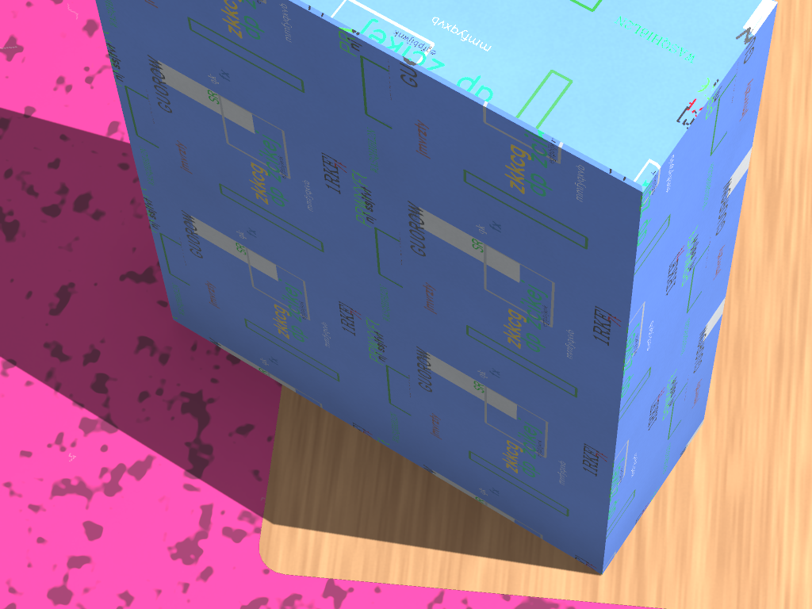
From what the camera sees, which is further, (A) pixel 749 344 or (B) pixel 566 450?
(A) pixel 749 344

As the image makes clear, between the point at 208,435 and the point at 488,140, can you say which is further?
the point at 208,435

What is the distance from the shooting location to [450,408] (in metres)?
0.658

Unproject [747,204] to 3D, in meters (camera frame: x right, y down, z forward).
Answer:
(0.101, -0.029, 0.743)

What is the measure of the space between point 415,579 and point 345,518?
27 millimetres

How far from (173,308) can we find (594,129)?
0.783 feet

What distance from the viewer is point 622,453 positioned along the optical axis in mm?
627

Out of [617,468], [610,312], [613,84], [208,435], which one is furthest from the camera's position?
[208,435]

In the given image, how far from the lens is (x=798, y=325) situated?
724mm

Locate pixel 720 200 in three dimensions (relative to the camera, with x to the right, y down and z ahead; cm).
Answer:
(7.2, -2.4, 57.6)

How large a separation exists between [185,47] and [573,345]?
0.112 meters

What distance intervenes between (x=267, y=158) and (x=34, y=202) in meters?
0.169

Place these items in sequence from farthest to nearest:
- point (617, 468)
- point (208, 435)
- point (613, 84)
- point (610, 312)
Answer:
point (208, 435) → point (617, 468) → point (610, 312) → point (613, 84)

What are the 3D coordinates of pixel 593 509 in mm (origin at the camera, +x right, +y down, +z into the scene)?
(49, 53, 655)

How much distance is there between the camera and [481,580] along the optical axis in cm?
69.1

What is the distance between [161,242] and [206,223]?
3.4 centimetres

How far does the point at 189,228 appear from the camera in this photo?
2.184 feet

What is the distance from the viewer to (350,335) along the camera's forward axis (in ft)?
2.161

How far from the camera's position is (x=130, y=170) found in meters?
0.755

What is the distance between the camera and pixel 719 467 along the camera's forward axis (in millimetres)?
704

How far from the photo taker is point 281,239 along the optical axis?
635mm

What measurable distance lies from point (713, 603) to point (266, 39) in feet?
0.739

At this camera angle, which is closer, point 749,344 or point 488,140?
point 488,140
